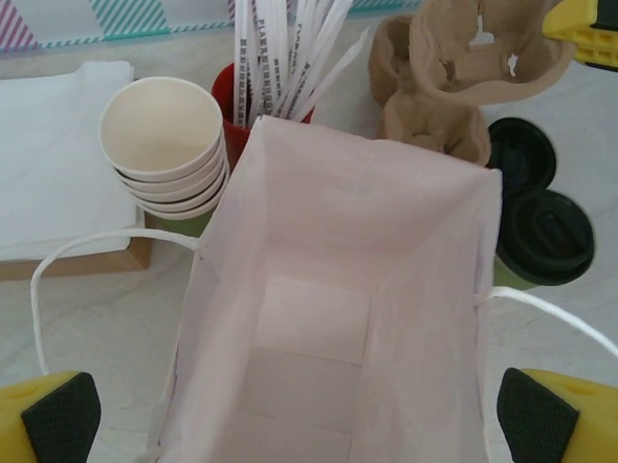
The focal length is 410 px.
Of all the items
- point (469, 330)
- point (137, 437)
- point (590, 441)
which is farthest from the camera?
point (137, 437)

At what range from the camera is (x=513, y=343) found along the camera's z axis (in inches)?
16.76

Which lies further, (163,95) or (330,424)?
(330,424)

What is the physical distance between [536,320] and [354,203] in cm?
30.3

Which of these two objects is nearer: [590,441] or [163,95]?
[590,441]

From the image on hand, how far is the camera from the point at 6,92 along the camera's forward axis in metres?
0.424

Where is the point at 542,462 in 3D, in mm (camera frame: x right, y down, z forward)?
(45, 44, 79)

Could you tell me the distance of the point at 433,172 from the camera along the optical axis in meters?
0.206

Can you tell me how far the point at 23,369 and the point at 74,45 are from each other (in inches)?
16.81

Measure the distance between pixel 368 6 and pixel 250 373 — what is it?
54.1 cm

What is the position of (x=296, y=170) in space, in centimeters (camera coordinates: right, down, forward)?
(-0.7, -3.3, 22.5)

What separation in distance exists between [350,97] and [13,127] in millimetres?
385

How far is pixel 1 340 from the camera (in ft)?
1.265

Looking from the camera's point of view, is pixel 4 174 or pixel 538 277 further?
pixel 4 174

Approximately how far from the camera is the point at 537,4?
308 millimetres

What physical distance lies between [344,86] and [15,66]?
435 millimetres

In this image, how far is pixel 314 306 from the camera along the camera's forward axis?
42.4cm

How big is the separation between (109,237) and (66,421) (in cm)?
32.4

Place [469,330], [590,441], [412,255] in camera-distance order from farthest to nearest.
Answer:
[412,255] → [469,330] → [590,441]

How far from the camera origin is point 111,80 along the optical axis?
0.427m

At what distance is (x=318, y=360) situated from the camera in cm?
40.3

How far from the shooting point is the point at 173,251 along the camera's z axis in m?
0.435

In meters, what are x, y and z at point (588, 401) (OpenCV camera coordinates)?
(0.049, 0.030, 0.073)
